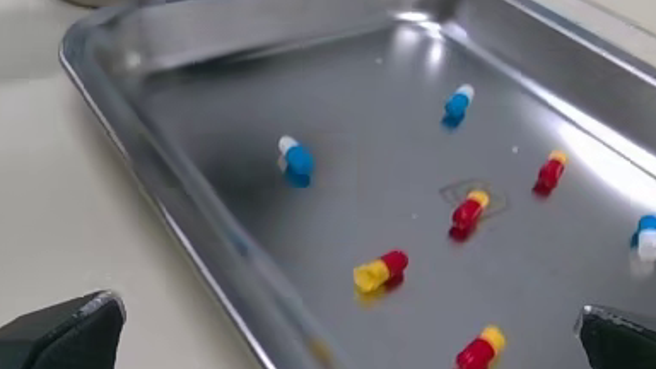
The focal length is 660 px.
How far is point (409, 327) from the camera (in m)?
0.196
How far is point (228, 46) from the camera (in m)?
0.298
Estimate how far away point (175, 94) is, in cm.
27.7
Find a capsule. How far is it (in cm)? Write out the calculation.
Location: (380, 274)
Opposite edges: (356, 285), (407, 261)
Apparent span = √((407 - 356)² + (285 - 261)²) = 56 px
True span ≈ 1.8 cm
Depth = focal length × true span / apparent span = 660 × 1.8 / 56 = 21.2 cm
